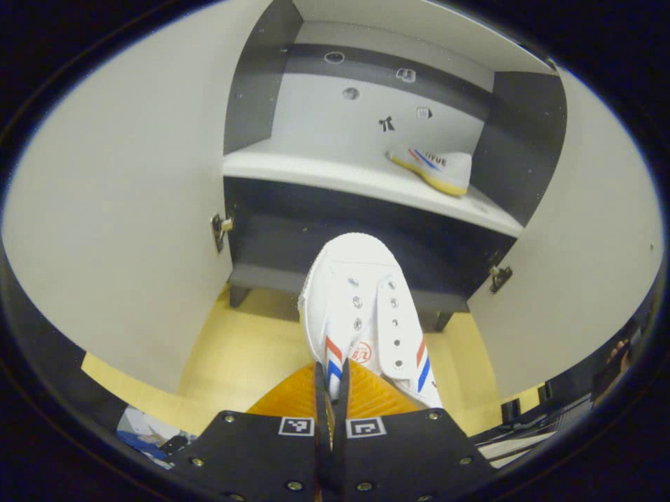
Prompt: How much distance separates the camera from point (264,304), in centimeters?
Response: About 28.2cm.

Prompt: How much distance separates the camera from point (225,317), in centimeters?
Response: About 25.0cm.

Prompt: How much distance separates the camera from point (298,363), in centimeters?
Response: About 22.1cm.

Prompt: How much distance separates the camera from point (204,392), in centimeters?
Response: About 16.0cm.

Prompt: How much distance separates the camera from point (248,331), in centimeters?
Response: About 24.2cm.

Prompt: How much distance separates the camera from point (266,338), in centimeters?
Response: About 24.0cm.

